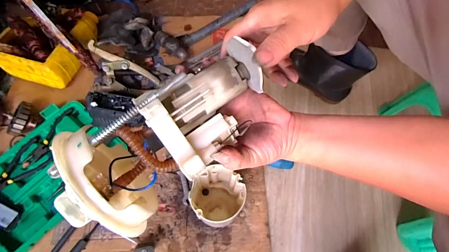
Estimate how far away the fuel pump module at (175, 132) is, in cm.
25.9
